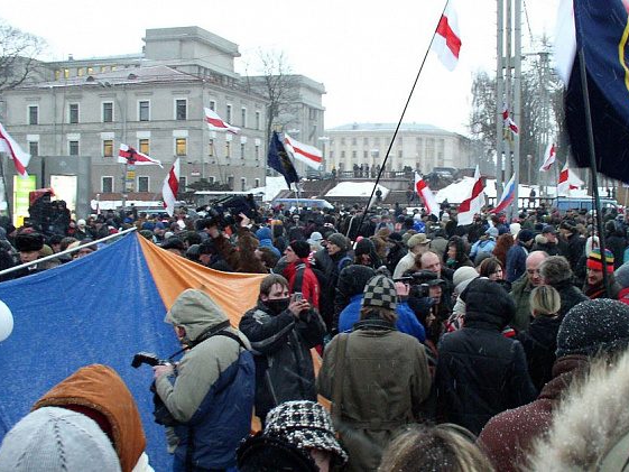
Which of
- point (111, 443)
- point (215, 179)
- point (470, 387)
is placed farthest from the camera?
point (215, 179)

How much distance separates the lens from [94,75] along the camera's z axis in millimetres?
74843

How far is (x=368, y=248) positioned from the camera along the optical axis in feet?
26.9

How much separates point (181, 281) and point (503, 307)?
2.79m

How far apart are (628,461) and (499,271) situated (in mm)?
5972

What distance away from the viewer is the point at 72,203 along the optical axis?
1061 inches

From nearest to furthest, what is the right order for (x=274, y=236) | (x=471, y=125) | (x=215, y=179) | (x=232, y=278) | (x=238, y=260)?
(x=232, y=278)
(x=238, y=260)
(x=274, y=236)
(x=471, y=125)
(x=215, y=179)

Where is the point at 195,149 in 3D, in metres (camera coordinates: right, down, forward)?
(-10.74, -7.82, 67.27)

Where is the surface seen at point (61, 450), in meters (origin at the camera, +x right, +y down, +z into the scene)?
(-0.73, 0.62, 2.16)

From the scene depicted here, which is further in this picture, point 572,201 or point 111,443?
point 572,201

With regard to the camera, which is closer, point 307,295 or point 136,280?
point 136,280

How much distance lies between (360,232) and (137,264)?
4.37m

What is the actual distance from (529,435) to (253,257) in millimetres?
6451

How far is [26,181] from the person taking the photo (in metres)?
24.6

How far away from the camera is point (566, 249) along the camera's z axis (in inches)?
493

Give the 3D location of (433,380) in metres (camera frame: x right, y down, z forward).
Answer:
(0.71, 0.87, 4.36)

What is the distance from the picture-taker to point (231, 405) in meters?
4.07

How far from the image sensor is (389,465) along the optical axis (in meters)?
1.93

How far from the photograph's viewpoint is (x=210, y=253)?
29.5 ft

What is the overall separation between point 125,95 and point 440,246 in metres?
63.2

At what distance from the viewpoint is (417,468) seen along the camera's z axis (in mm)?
1881

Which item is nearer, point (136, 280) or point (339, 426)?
point (339, 426)

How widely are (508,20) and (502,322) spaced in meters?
17.6
